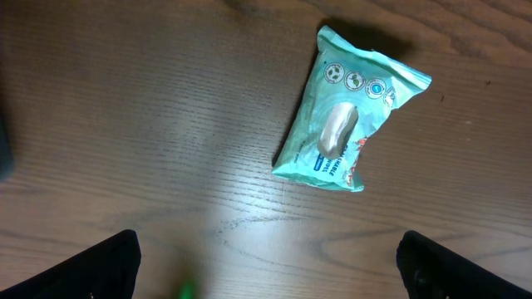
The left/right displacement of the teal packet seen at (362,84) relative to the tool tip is 6.5 centimetres to the right.
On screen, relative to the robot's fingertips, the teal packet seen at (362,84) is higher.
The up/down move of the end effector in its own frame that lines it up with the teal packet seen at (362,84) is 3.2 centimetres up.
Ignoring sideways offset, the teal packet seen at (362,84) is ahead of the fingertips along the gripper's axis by 11.5 centimetres.
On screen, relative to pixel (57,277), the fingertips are higher.
